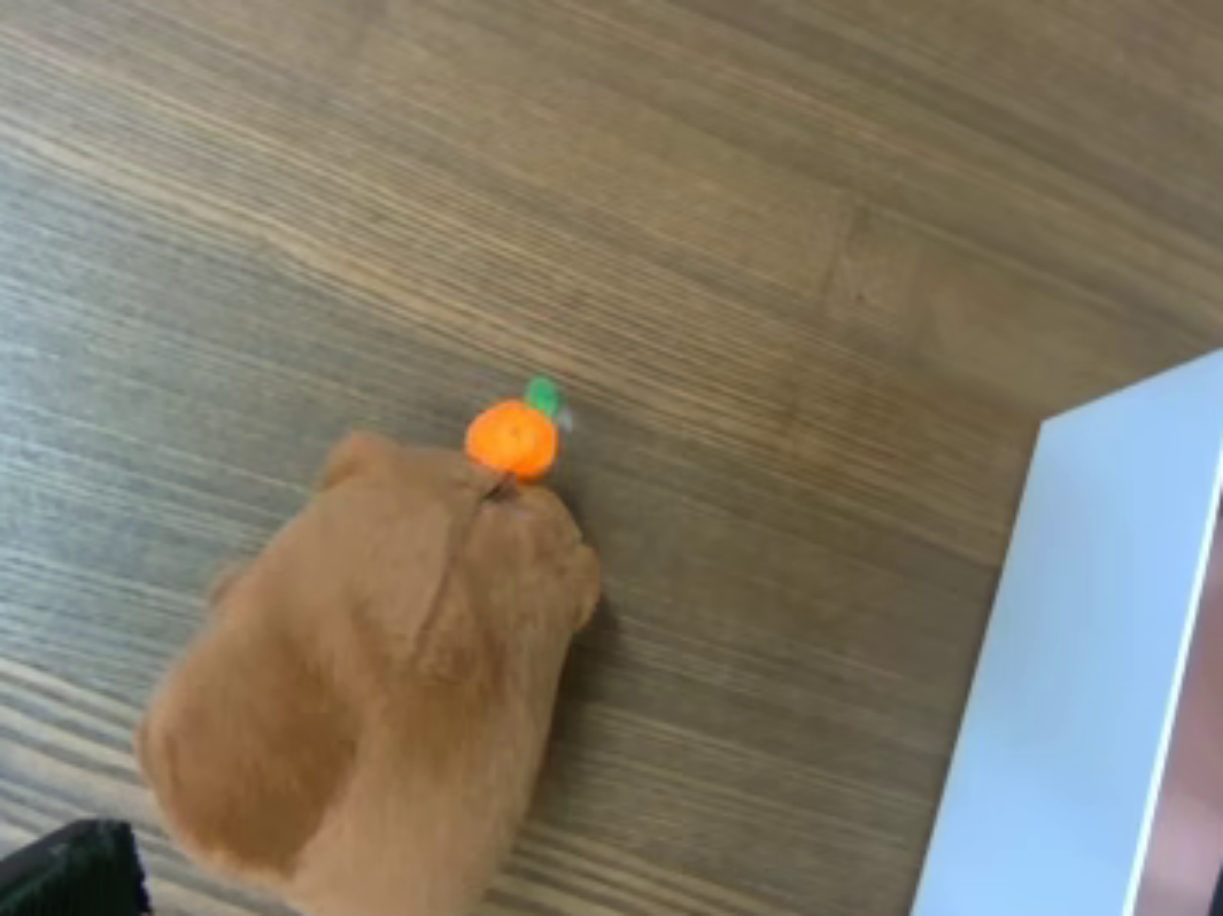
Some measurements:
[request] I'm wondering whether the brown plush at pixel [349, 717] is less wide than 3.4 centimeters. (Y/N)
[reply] N
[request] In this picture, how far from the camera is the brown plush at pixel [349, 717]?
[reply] Roughly 0.218 meters.
